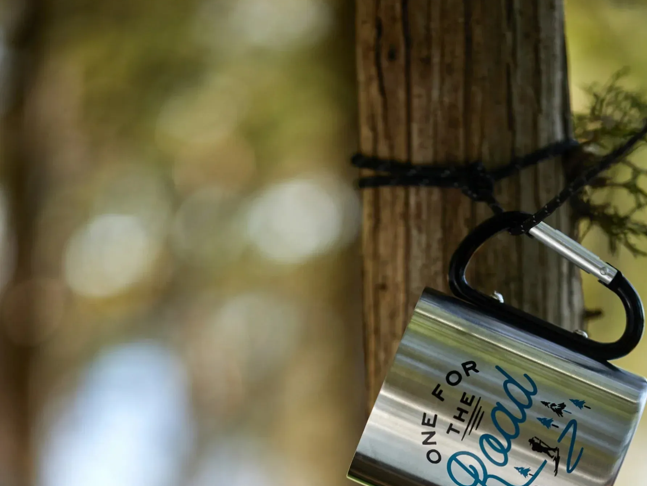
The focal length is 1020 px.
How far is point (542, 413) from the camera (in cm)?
34.6
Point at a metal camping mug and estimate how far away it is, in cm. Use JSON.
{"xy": [505, 411], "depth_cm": 34.4}
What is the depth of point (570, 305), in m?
0.431
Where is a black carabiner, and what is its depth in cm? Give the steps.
Location: (534, 321)
Opposite edges: (454, 254), (635, 344)
Span in pixels = √((635 − 454)² + (344 − 254)²) = 202 px
True span ≈ 7.2 cm
Depth = focal length × true span ÷ span in pixels = 1020 × 7.2 ÷ 202 = 36.4 cm
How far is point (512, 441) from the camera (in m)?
0.344
